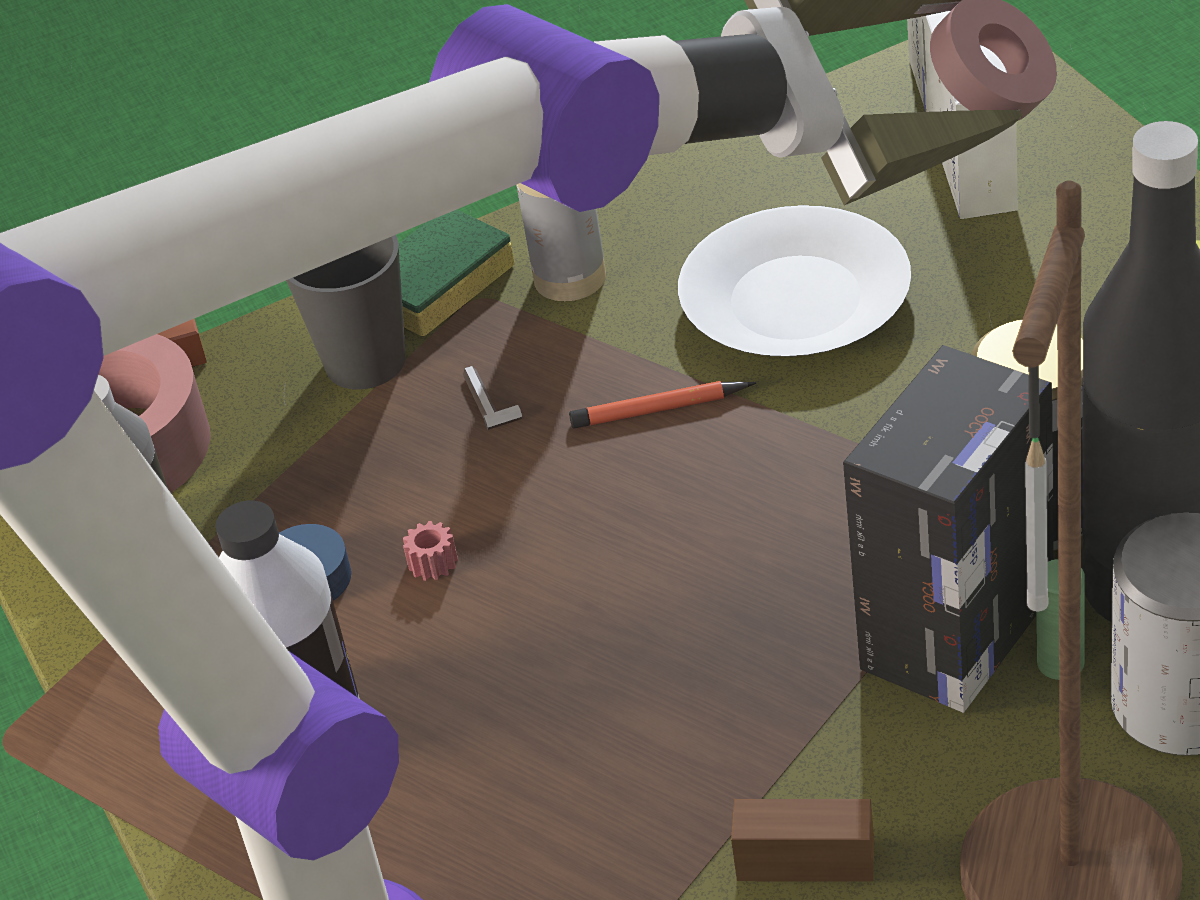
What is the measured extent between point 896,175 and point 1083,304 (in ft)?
1.11

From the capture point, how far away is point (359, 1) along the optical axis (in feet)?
12.18

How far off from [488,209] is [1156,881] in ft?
6.99

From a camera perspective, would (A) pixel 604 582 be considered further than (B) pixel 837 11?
Yes

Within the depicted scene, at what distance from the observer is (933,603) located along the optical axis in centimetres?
137.2

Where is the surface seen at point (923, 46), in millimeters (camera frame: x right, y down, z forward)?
(212, -265, 1763)

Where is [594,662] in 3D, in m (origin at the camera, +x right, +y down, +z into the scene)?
(-0.003, 0.117, 1.476)

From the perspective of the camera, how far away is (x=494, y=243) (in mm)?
1715

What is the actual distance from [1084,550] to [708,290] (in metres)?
0.34

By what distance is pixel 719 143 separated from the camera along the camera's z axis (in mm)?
1806

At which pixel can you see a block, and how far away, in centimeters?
(803, 840), 132.8 centimeters

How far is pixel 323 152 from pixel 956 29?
1.432 feet

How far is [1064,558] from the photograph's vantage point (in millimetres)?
1175

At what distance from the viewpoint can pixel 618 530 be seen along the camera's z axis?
5.081 ft

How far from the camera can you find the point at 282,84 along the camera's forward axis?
11.774 ft

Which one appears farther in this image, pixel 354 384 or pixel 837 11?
pixel 354 384

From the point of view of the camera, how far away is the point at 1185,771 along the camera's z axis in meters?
1.37

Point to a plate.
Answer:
(794,280)

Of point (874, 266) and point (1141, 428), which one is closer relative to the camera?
point (1141, 428)
